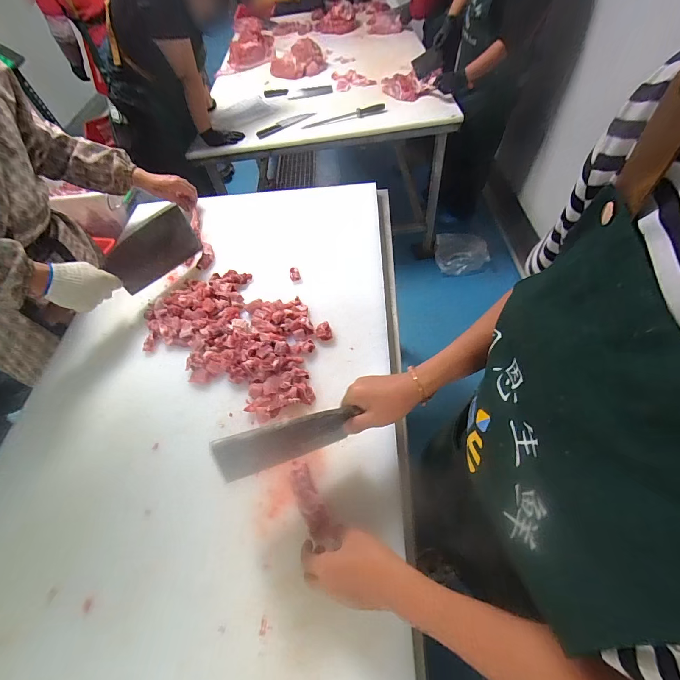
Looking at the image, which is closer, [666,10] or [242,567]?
[242,567]

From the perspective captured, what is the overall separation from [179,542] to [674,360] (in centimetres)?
65.7

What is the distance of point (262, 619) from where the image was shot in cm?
48.2

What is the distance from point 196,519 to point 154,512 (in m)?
0.08

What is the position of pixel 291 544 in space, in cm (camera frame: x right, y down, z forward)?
(-7.5, 32.0, 53.0)

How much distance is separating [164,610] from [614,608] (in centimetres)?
57.7

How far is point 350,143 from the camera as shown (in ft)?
4.56

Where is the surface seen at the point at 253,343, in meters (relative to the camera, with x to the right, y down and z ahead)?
(-0.185, 0.007, 0.721)

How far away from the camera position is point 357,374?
691 mm

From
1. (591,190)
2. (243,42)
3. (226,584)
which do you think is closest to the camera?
(591,190)

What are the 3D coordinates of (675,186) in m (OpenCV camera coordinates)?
(0.195, -0.089, 0.197)

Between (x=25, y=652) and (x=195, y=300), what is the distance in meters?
0.62

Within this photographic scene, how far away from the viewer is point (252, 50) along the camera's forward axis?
1630mm

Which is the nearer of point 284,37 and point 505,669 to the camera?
point 505,669

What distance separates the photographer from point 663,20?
3.724ft

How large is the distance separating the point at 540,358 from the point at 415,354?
1.40 m

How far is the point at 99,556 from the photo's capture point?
545mm

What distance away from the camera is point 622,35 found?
1.14m

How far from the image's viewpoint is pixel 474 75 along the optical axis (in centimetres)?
125.0

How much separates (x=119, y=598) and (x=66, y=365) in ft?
1.64

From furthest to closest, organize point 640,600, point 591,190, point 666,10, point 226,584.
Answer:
point 666,10 > point 226,584 > point 591,190 > point 640,600

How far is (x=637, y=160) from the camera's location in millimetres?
212

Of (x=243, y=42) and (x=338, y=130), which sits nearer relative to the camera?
(x=338, y=130)
